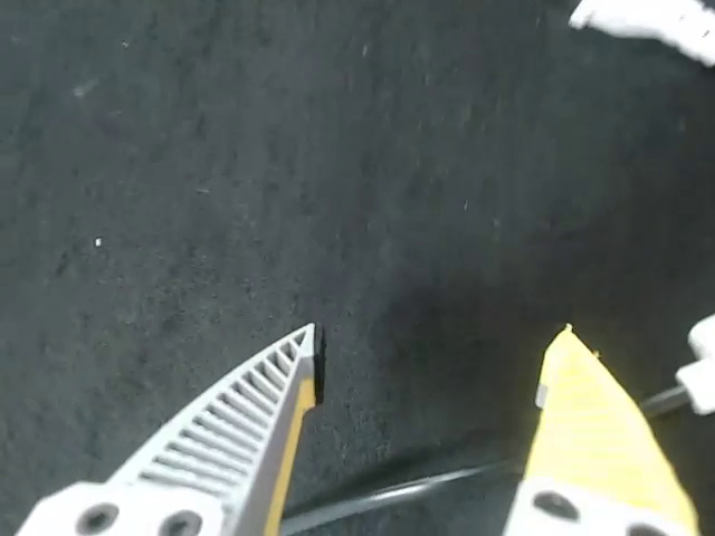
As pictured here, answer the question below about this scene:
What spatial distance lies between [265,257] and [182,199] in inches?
1.34

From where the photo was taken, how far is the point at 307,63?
6.25 inches

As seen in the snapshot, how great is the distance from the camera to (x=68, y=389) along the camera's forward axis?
17.1 centimetres

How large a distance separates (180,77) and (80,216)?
0.187 ft

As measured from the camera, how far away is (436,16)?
0.152 m

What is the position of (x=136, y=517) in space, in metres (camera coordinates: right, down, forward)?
(-0.030, 0.036, 0.072)

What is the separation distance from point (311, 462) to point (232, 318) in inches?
1.98

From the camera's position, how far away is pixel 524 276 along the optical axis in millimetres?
146

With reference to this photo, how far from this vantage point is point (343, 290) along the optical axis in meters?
0.155

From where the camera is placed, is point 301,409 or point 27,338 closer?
point 301,409

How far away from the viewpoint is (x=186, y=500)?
0.249ft

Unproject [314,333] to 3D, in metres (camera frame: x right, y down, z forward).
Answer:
(-0.008, 0.017, 0.123)

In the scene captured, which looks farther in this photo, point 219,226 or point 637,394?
point 219,226

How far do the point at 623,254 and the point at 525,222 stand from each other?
27mm

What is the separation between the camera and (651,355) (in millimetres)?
139

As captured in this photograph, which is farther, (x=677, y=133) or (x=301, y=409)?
(x=677, y=133)

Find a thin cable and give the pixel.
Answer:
[391,491]

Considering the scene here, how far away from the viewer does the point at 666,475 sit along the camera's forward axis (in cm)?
7.7
